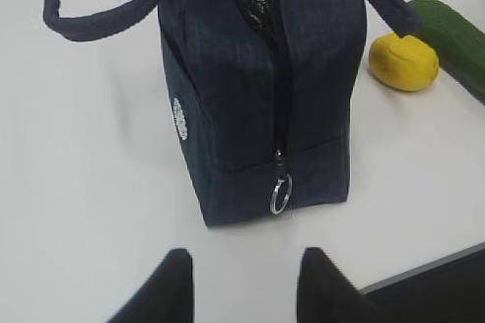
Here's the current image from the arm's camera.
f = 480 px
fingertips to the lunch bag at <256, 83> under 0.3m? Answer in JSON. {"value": true}
